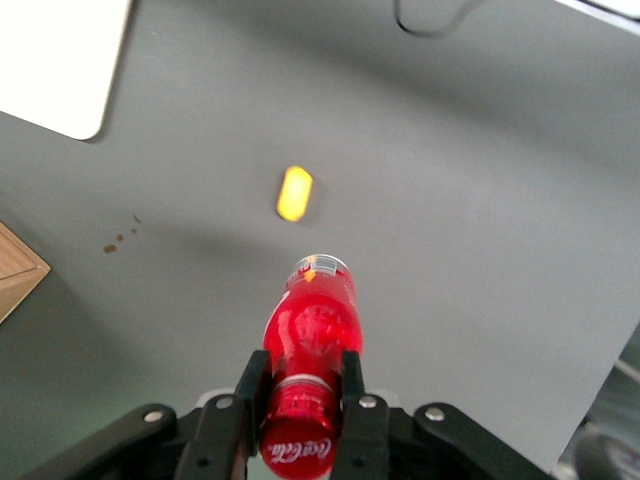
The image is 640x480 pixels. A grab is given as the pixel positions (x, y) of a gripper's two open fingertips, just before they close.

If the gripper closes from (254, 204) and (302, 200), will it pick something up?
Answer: No

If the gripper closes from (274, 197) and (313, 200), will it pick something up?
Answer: Yes

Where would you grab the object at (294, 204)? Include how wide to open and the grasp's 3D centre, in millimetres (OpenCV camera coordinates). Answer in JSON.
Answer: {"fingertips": [[276, 188], [314, 198]], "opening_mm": 60, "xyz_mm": [-45, -74, 602]}

